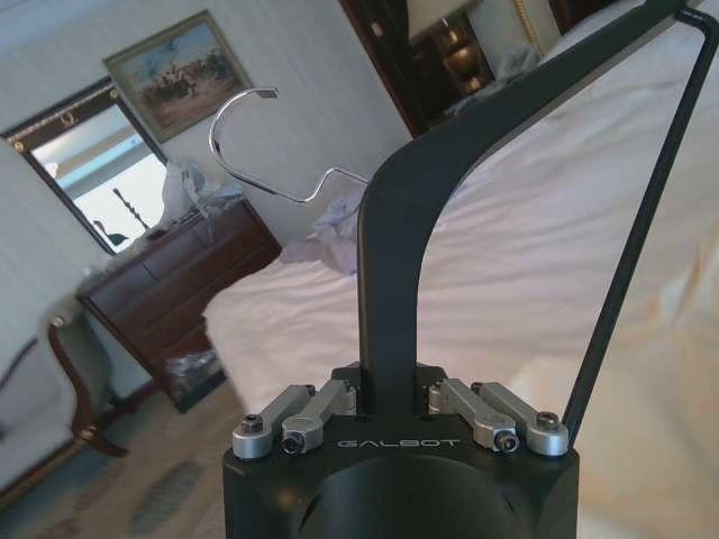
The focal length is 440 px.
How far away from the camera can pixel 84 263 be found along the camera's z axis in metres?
2.820

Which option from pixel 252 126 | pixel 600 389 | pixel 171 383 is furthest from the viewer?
pixel 252 126

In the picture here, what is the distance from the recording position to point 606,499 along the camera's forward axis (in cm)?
29.7

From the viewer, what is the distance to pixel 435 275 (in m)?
0.709

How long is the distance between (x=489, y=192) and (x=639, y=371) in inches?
24.60

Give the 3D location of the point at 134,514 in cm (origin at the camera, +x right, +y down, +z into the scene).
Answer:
(-93.2, 98.4, 181.1)

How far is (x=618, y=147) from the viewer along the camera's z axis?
76.4 cm

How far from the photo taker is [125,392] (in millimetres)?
2948

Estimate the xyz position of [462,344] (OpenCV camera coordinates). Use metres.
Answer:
(0.120, 0.081, 0.527)

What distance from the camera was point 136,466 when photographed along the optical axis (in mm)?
2197

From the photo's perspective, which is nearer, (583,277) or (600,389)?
(600,389)

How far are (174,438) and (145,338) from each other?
685 mm

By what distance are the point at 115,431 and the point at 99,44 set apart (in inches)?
96.36

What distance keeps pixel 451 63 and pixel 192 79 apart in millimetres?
1731

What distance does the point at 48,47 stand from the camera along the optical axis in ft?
8.713

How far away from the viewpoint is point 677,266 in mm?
444

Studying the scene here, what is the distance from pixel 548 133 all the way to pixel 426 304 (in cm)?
66.5

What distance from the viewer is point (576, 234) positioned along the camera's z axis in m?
0.607

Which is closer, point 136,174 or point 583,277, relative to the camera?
point 583,277

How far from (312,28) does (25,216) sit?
2.315 meters

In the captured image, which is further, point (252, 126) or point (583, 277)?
point (252, 126)

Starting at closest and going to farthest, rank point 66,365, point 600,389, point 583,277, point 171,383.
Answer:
point 600,389
point 583,277
point 66,365
point 171,383

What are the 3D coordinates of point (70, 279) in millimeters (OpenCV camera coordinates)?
(-1846, 22, 2798)
